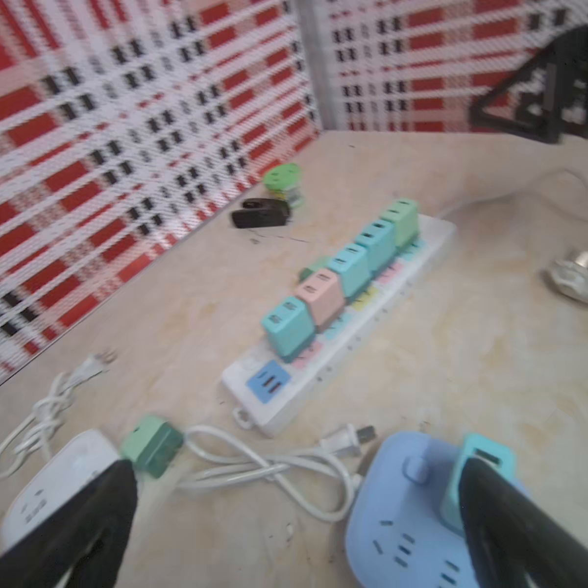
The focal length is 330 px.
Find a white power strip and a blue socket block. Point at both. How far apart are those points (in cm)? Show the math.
White power strip: at (89, 454), depth ≈ 31.1 cm
Blue socket block: at (288, 325), depth ≈ 29.2 cm
Gap across the image ≈ 22.1 cm
Depth gap = 31.1 - 29.2 = 1.9 cm
Straight-line distance = sqrt(gap across the image^2 + depth gap^2) = sqrt(22.1^2 + 1.9^2) = 22.2 cm
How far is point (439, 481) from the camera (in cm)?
21.5
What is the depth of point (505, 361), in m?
0.29
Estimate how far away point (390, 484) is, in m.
0.22
